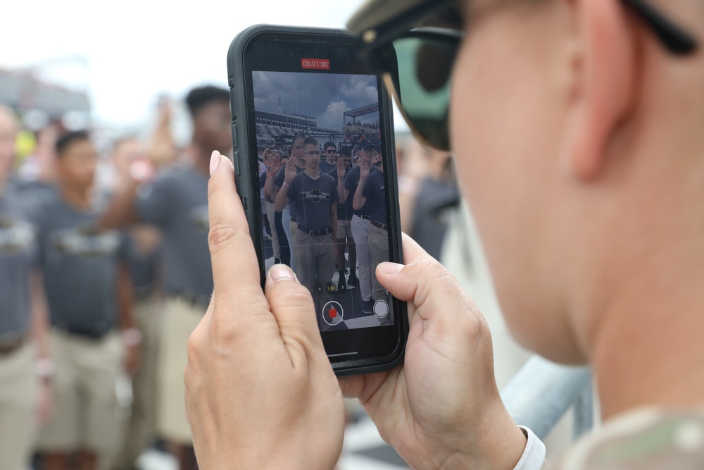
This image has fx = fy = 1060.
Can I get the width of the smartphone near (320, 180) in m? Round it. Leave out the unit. 0.07
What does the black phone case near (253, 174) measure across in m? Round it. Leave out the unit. 0.08
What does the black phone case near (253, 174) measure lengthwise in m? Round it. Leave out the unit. 0.17
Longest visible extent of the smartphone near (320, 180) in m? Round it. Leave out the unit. 0.17
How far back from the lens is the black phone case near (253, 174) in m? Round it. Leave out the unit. 0.48
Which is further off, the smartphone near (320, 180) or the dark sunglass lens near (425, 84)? smartphone
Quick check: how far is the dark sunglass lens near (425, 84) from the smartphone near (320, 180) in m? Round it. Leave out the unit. 0.12
